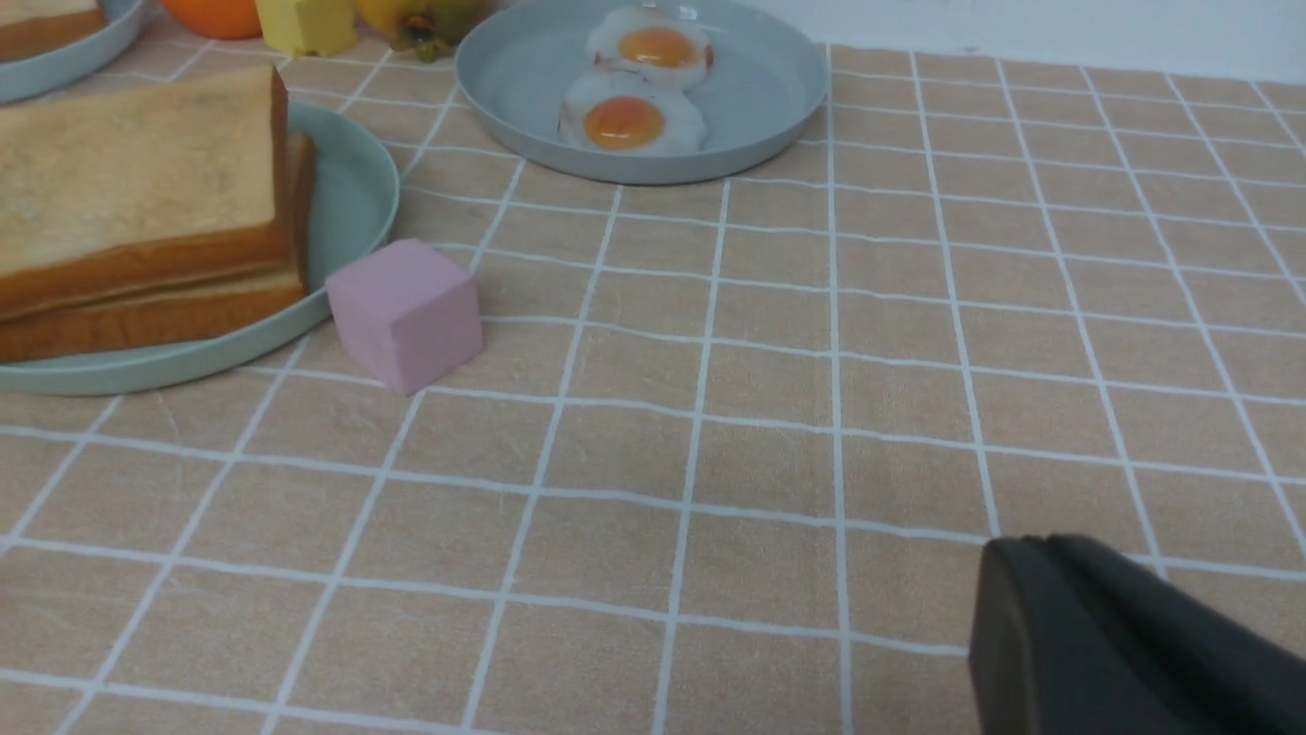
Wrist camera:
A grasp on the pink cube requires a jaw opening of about 2.0 inches.
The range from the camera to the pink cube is 11.9 inches.
